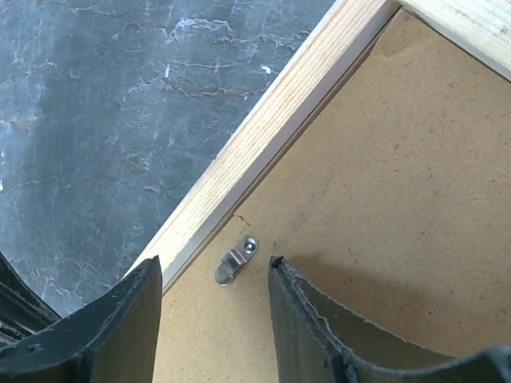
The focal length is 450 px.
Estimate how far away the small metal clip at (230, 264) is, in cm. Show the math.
Physical size ≈ 2.2 cm
Endpoints: (216, 281), (253, 238)
Size in pixels = √((253 − 216)² + (281 − 238)²) = 57 px
Depth = focal length × physical size / size in pixels = 450 × 2.2 / 57 = 17.4 cm
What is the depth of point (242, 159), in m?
0.158
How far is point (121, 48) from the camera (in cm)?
24.2
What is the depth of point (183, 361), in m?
0.181
